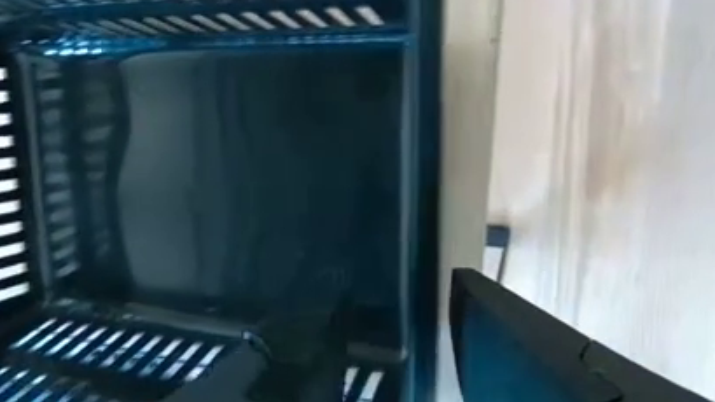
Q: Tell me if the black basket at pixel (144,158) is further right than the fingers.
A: No
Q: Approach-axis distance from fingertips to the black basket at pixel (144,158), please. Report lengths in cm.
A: 7.4
